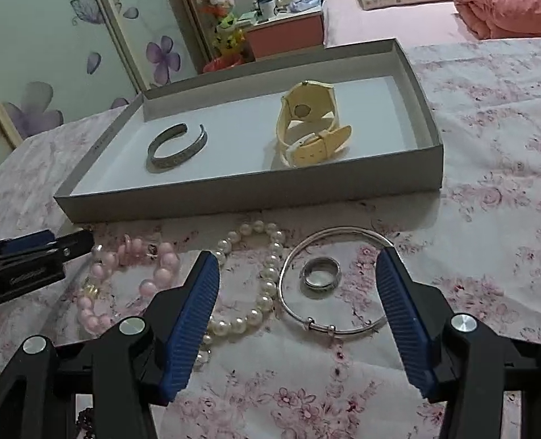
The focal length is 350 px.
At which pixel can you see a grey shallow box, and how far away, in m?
[242, 194], 0.236 m

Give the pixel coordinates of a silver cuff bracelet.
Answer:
(177, 146)

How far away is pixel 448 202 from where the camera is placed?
200 mm

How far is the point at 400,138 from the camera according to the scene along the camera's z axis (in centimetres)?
25.5

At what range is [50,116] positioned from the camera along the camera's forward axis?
106.7 cm

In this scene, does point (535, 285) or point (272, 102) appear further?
point (272, 102)

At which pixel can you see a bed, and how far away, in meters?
(498, 16), 0.776 meters

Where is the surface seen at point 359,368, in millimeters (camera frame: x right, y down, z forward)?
(40, 71, 151)

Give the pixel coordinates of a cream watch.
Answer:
(311,123)

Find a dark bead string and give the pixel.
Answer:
(86, 424)

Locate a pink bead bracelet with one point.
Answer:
(129, 279)

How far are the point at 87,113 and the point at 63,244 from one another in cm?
127.6

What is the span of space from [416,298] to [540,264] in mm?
120

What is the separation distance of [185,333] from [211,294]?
0.087 ft

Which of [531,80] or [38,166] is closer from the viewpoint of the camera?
[531,80]

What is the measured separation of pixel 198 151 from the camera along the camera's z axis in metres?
0.331

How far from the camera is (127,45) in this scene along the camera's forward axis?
56.53 inches

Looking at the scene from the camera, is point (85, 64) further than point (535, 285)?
Yes

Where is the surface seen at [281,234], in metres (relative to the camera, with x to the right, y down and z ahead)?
(0.006, 0.009, 0.218)

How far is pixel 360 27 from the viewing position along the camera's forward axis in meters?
1.310

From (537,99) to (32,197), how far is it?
589mm

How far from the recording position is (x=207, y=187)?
0.236 metres

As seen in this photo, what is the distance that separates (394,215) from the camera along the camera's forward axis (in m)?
0.208
